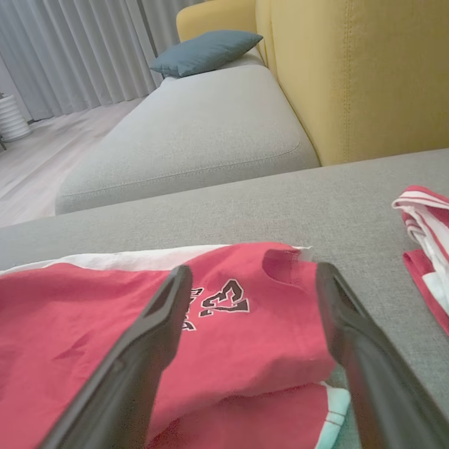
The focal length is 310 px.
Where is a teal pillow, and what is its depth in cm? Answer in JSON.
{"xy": [202, 53], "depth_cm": 144.9}
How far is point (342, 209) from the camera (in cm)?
30.3
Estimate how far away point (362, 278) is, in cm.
22.7
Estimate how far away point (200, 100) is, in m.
0.904
